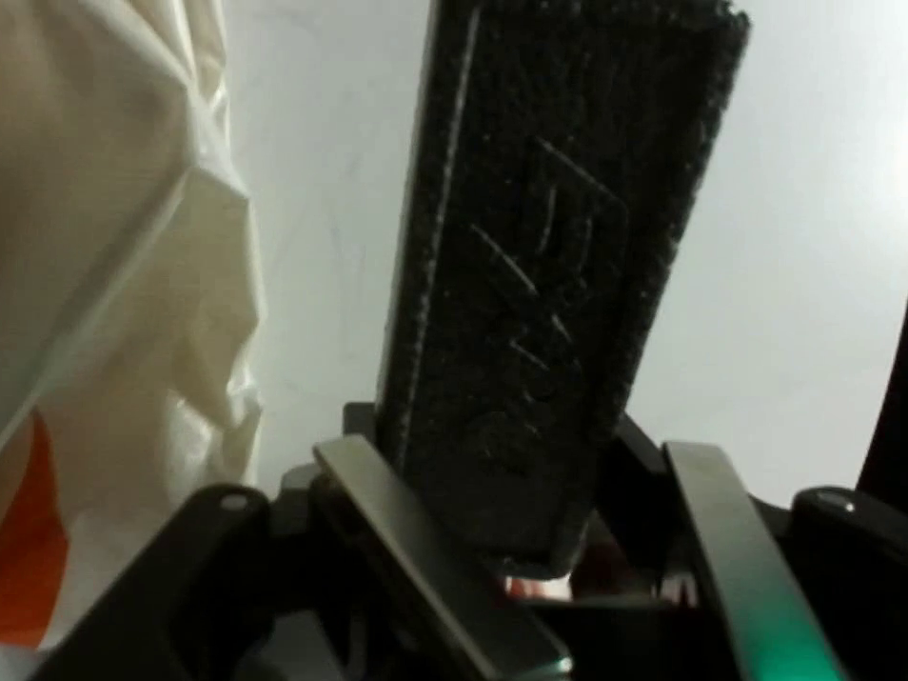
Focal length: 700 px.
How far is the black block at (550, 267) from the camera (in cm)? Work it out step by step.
Actual span ~ 5.3 cm
Edge pixels: (404, 222), (659, 301)
Span in the image = sqrt((659 - 404)**2 + (301 - 222)**2) = 267 px
Distance = focal length * actual span / span in the image = 700 * 5.3 / 267 = 13.9 cm
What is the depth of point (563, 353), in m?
0.145
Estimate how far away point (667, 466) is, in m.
0.133
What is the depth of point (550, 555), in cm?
16.9
